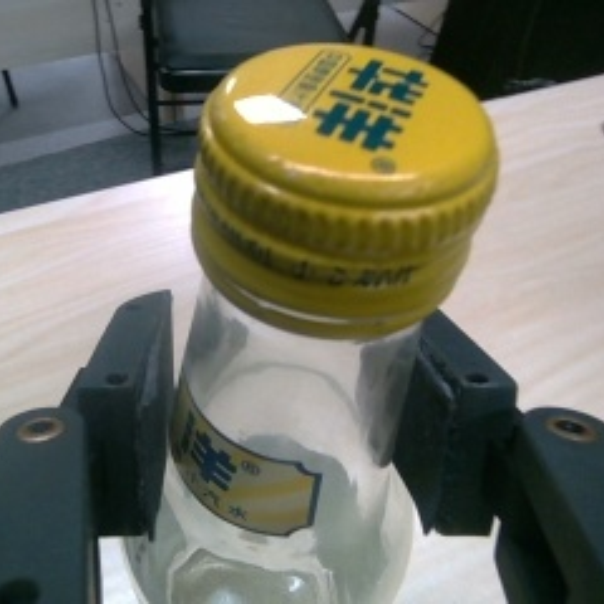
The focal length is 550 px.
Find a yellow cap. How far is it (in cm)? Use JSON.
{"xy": [348, 159], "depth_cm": 5.4}
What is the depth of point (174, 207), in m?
0.360
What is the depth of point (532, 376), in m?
0.283
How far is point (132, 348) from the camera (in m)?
0.083
